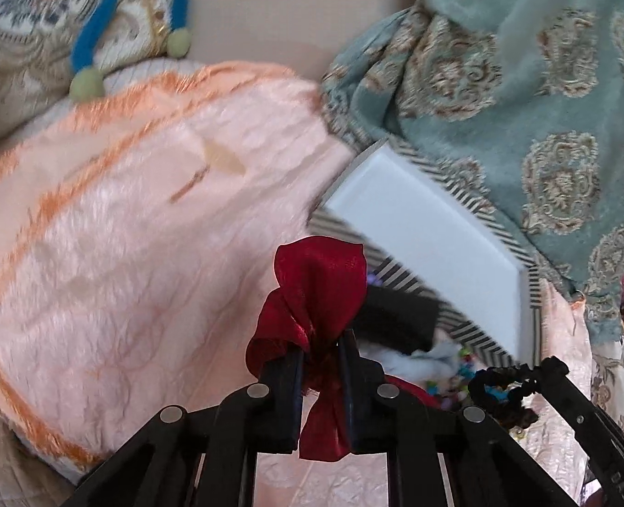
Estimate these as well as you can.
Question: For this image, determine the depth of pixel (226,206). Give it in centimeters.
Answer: 25.7 centimeters

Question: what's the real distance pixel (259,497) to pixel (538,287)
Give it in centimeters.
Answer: 44.7 centimeters

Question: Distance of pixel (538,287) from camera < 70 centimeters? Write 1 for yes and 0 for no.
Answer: 1

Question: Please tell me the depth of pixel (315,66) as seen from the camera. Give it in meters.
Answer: 0.465 meters

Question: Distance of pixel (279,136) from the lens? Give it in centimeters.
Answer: 35.2 centimeters

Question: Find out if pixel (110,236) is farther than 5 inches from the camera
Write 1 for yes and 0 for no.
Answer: 1

